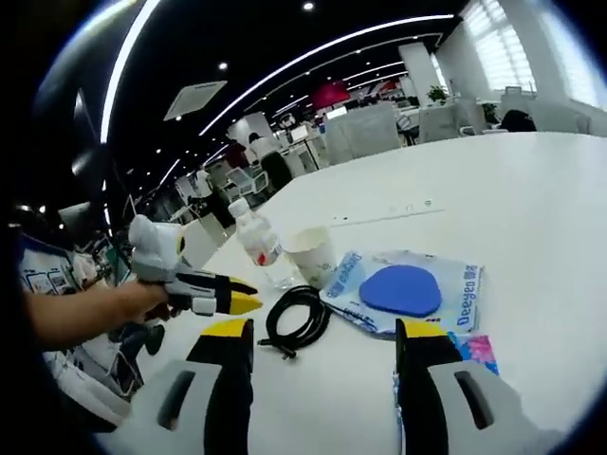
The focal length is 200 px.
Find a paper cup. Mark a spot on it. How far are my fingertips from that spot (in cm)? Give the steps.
Where the fingertips would meet: at (336, 312), depth ≈ 12.8 cm
Paper cup: at (308, 248), depth ≈ 31.0 cm
Forward = object depth − fingertip depth = 31.0 − 12.8 = 18.2 cm
Right of the fingertips ≈ -2.8 cm
Down from the fingertips ≈ -2.7 cm
Distance = √(forward² + right² + down²) = √(18.2² + (-2.8)² + (-2.7)²) = 18.6 cm
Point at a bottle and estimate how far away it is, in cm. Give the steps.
Position in the image: (256, 234)
Edge pixels: (248, 252), (277, 236)
Span in pixels = √((277 − 248)² + (252 − 236)²) = 33 px
Real span ≈ 5.8 cm
Distance = focal length × real span / span in pixels = 200 × 5.8 / 33 = 35.2 cm
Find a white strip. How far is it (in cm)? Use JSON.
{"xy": [272, 75], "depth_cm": 323.4}
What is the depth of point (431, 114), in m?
1.264
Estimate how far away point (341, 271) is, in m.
0.312
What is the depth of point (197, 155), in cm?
491.0
